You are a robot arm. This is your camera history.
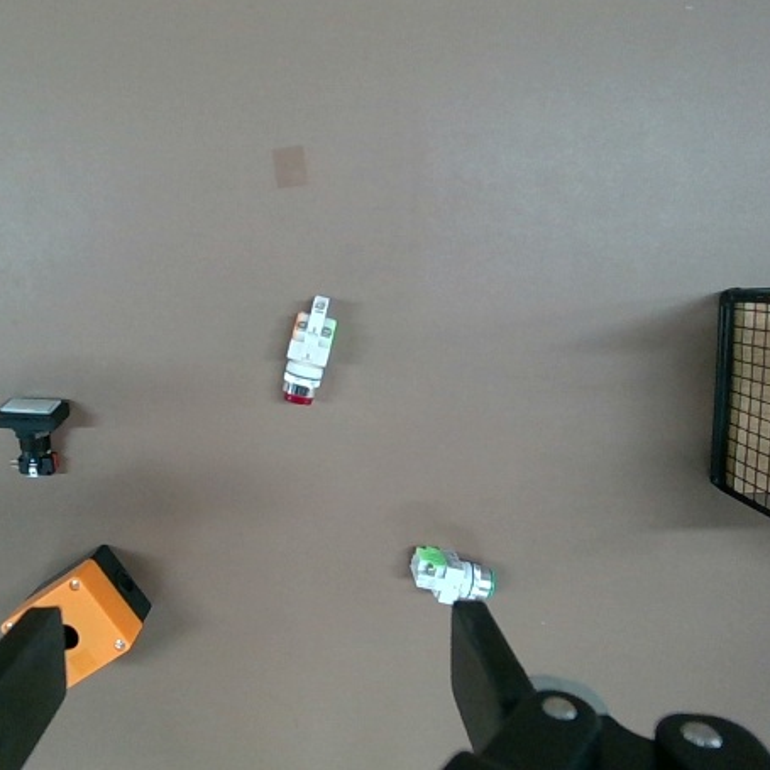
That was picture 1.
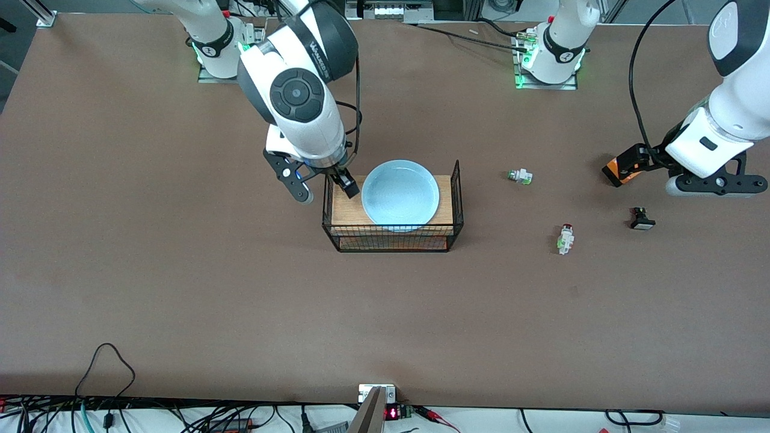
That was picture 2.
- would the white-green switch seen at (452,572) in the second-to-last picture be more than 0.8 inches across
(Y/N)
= Y
